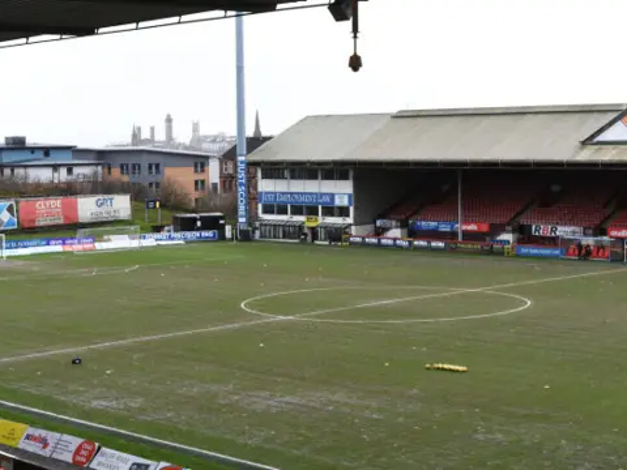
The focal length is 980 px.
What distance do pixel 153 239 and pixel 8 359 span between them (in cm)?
4269

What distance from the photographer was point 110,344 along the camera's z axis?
30.7 metres

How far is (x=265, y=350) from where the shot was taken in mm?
29081

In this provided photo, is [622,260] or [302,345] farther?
[622,260]

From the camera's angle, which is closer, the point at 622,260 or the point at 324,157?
the point at 622,260

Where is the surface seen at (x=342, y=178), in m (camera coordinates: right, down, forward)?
(2.15, -4.15, 71.28)

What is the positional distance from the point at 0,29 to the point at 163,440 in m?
9.83

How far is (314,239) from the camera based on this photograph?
7226cm

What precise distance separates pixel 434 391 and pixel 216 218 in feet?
176

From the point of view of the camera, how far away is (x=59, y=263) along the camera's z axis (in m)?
57.8

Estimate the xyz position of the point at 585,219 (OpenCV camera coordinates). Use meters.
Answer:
(17.66, -0.97, 62.94)

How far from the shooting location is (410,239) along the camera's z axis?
66.4m

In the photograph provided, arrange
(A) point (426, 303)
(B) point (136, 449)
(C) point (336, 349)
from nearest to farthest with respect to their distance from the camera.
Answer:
1. (B) point (136, 449)
2. (C) point (336, 349)
3. (A) point (426, 303)

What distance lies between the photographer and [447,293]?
42080 millimetres

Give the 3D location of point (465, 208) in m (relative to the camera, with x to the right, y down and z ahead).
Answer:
(10.93, -1.92, 69.86)

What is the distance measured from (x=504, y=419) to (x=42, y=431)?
1037cm

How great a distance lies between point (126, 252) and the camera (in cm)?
6476

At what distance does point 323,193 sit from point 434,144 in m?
9.68

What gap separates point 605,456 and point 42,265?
144ft

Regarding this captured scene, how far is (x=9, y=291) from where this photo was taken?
44096 millimetres

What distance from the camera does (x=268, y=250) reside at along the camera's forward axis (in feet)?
218

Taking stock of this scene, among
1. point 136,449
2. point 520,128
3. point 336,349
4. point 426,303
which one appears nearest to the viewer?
point 136,449
